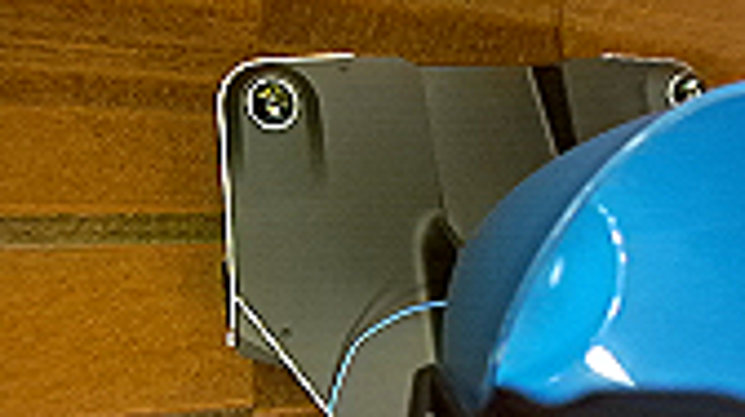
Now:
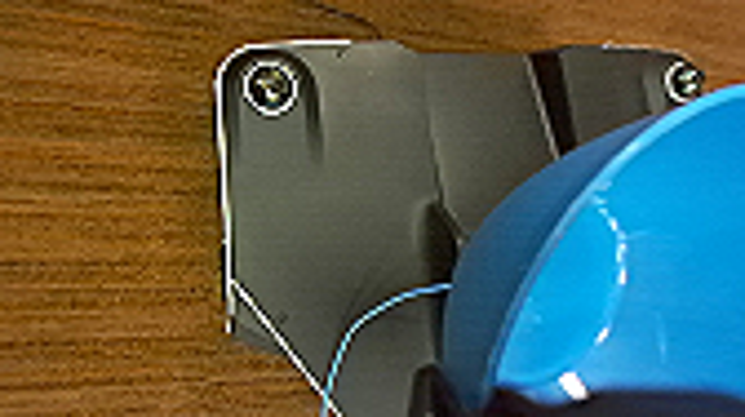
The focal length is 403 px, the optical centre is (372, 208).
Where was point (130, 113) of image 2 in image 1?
out of view
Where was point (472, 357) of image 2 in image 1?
on the gripper
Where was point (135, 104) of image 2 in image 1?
out of view
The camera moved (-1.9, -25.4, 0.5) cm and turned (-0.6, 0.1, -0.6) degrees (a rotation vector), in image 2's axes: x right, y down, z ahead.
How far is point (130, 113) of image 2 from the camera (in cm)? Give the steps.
In image 1: out of view, so can't triangulate
Estimated depth ≈ 47.8 cm
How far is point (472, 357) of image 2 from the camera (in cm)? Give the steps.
In image 1: it moves with the camera, so can't triangulate
Estimated depth ≈ 11.5 cm
